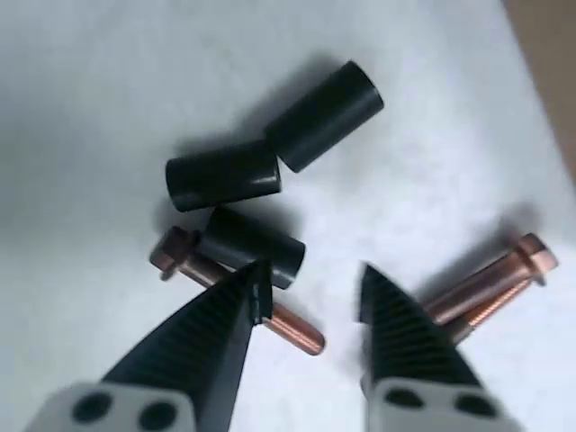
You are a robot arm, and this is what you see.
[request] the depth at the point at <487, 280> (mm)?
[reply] 148
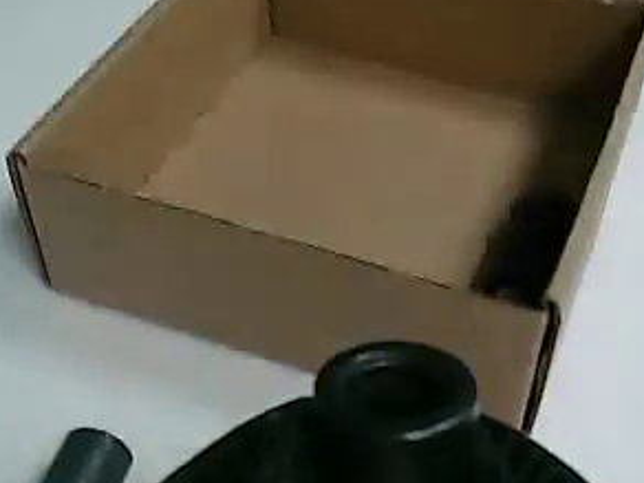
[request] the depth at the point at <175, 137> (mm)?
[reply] 358
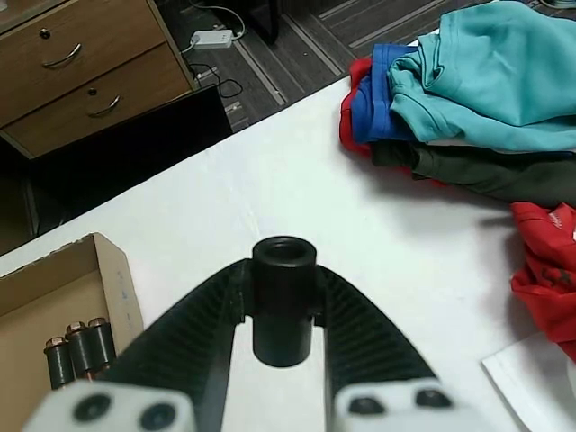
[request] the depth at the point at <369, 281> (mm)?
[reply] 355
